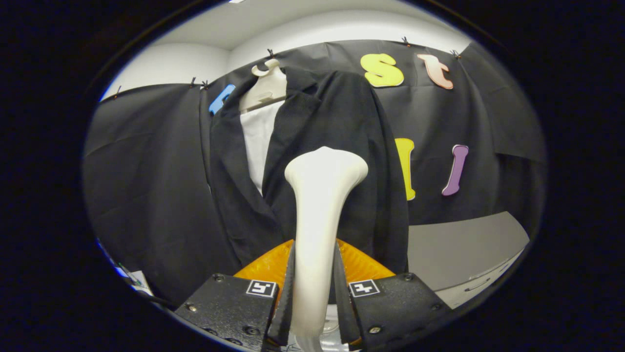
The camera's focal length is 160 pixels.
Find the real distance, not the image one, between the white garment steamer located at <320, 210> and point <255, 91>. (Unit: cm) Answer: 33.1 cm.
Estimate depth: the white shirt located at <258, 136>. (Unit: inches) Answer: 11.1 in.
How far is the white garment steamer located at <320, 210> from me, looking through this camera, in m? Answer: 0.131 m.
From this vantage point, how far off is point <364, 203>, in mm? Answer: 246 mm.
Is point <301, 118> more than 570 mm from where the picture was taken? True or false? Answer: False.
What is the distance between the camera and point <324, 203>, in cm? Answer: 13.4 cm.
